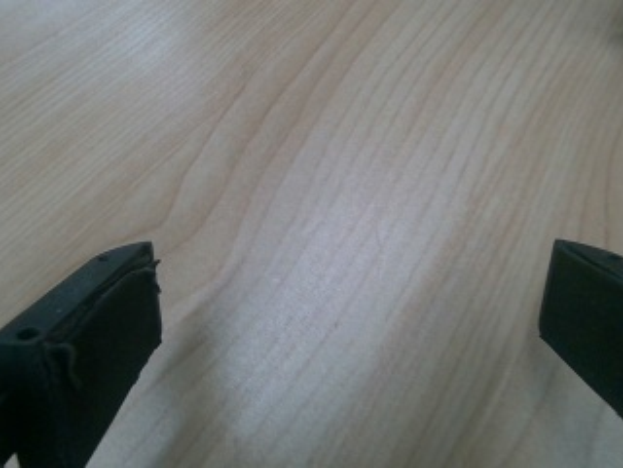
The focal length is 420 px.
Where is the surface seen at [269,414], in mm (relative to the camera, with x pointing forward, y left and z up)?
(102, 10, -44)

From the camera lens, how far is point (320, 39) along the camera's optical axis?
15.9cm

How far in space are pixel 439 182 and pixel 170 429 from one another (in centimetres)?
10.1

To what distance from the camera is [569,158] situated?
0.133 meters

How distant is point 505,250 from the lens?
0.392 feet

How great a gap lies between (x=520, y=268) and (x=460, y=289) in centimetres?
1.8

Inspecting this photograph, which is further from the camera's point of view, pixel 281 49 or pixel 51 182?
pixel 281 49

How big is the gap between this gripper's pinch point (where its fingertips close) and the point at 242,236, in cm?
3.0

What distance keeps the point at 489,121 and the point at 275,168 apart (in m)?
0.073

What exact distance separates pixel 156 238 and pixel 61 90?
0.248ft

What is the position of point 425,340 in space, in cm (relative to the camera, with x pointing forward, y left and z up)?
(10.9, -2.9, -2.7)

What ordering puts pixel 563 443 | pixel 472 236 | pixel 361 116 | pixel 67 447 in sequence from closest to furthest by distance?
pixel 67 447 < pixel 563 443 < pixel 472 236 < pixel 361 116

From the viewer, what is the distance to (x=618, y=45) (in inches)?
6.07

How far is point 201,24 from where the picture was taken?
0.165 meters

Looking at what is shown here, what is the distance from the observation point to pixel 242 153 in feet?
0.449

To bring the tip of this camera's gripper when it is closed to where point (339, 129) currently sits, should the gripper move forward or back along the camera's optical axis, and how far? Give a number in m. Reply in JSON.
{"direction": "forward", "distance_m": 0.027}

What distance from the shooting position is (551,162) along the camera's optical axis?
13.2cm

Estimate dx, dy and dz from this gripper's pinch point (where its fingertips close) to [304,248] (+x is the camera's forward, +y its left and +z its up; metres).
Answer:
(0.008, 0.010, 0.003)

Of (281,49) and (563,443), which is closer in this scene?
(563,443)

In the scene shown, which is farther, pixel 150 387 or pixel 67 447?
pixel 150 387

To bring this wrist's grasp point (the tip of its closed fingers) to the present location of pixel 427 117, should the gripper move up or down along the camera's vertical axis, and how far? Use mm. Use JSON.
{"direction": "up", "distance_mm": 46}

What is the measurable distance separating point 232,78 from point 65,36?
0.243 ft

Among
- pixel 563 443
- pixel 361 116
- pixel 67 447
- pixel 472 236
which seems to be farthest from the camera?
pixel 361 116

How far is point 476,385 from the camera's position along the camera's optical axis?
0.342ft

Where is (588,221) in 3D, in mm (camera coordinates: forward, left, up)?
(123, -81, 4)

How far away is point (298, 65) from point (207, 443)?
0.125 metres

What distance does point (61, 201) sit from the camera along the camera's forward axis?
131 mm
